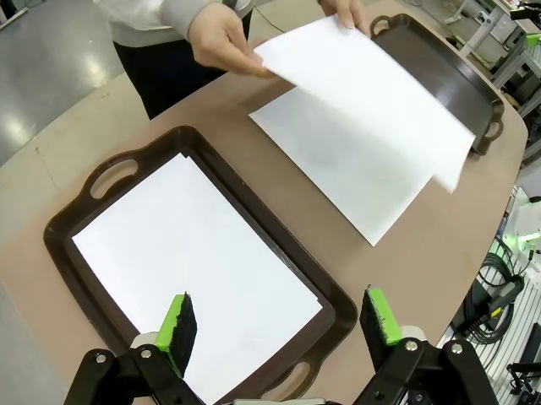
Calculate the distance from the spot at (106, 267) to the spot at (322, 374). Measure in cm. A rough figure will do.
They're about 34 cm apart.
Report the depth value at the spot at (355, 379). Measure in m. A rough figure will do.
The depth is 0.38 m.
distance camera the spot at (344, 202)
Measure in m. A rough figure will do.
I'd say 0.47 m.
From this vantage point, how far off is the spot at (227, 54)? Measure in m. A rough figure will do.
0.32 m, roughly.
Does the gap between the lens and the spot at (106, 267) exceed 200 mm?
Yes
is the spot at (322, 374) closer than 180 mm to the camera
No
